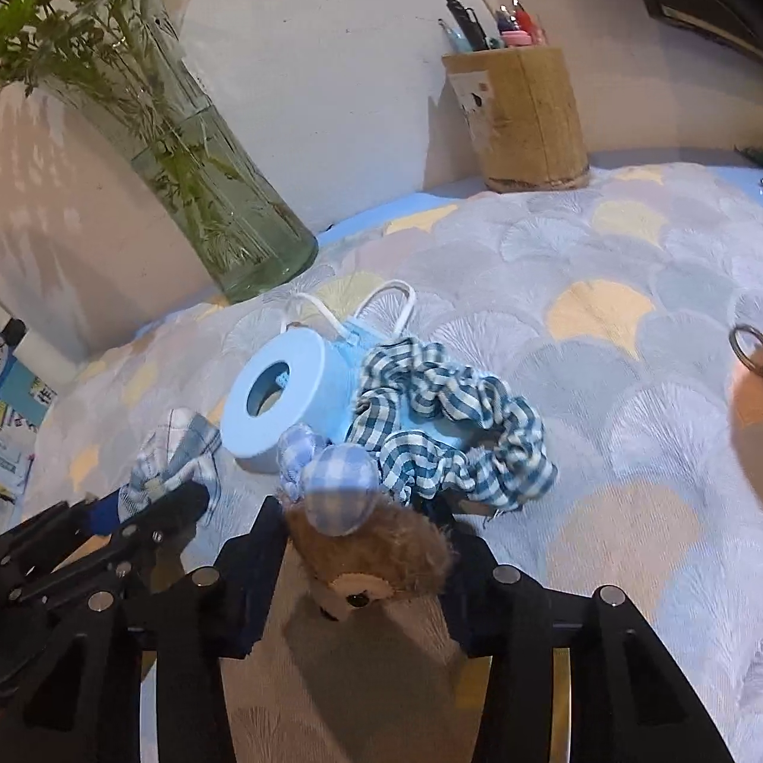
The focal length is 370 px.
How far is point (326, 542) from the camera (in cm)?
9.3
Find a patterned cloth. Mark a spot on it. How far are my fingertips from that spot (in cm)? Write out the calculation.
Where the fingertips would meet: at (353, 513), depth ≈ 12.9 cm
Patterned cloth: at (338, 477), depth ≈ 9.7 cm
Forward = object depth - fingertip depth = 9.7 - 12.9 = -3.2 cm
Right of the fingertips ≈ -0.4 cm
Down from the fingertips ≈ -1.9 cm
Straight-line distance = √(forward² + right² + down²) = √((-3.2)² + (-0.4)² + (-1.9)²) = 3.7 cm
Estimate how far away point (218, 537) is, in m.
0.157
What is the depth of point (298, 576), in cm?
13.0
